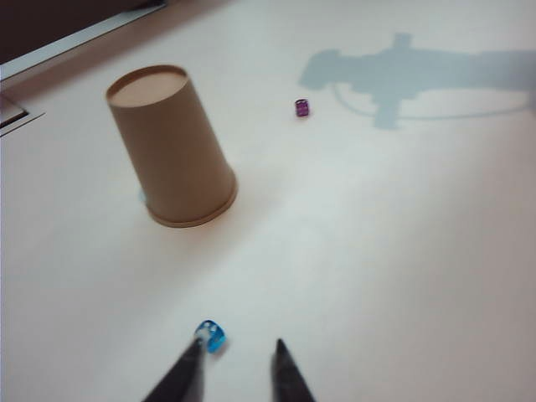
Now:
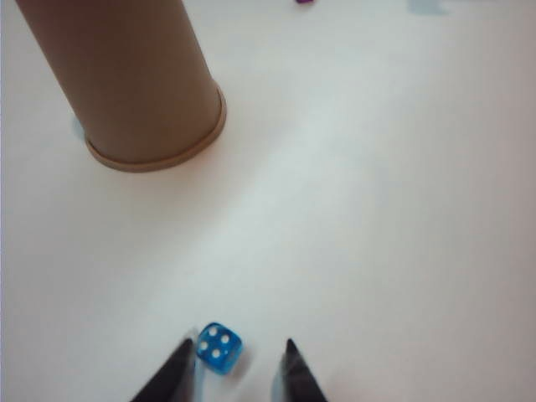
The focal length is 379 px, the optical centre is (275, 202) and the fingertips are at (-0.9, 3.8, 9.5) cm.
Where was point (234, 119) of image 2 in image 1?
[242, 195]
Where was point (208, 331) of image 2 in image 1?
[204, 324]
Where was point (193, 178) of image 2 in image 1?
[210, 234]
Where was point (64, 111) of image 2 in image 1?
[134, 184]
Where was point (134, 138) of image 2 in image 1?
[175, 206]
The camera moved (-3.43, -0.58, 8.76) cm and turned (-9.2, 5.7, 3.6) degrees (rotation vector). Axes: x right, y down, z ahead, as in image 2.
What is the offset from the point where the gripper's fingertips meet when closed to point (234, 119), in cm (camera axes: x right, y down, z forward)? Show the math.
In image 1: (242, 195)
Lens distortion: small
Without the rotation = (242, 195) rotated by (9.2, -5.7, -3.6) degrees = (200, 136)
Disparity in x = 200 - 234 = -34 px
Pixels from centre = 200 - 275 = -75 px
Depth = (focal length * move right - pixels from centre * move ahead) / disparity = (379 * (-3.43) - (-75) * 8.76) / (-34) = (-1299.97 - (-657)) / (-34) = -642.97 / (-34) = 18.9 cm
Right of the camera = (x - centre x) * depth / focal length = (234 - 275) * 18.9 / 379 = -2.0 cm
Down from the camera = (y - centre y) * depth / focal length = (119 - 202) * 18.9 / 379 = -4.1 cm
From the fingertips = (right, down, depth) - fingertips = (-2.0, -4.1, 18.9) - (-0.9, 3.8, 9.5) = (-1.1, -7.9, 9.4) cm
Between the fingers? no
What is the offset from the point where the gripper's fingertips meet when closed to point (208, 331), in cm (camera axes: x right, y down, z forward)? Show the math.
In image 1: (204, 324)
Lens distortion: small
Without the rotation = (204, 324) rotated by (9.2, -5.7, -3.6) degrees = (173, 267)
Disparity in y = 267 - 331 = -64 px
Pixels from centre = 267 - 202 = 65 px
Depth = (focal length * move down - pixels from centre * move ahead) / disparity = (379 * (-0.58) - 65 * 8.76) / (-64) = (-219.82 - 569.4) / (-64) = -789.22 / (-64) = 12.3 cm
Right of the camera = (x - centre x) * depth / focal length = (208 - 275) * 12.3 / 379 = -2.2 cm
Down from the camera = (y - centre y) * depth / focal length = (331 - 202) * 12.3 / 379 = 4.2 cm
From the fingertips = (right, down, depth) - fingertips = (-2.2, 4.2, 12.3) - (-0.9, 3.8, 9.5) = (-1.3, 0.4, 2.8) cm
Between the fingers? no
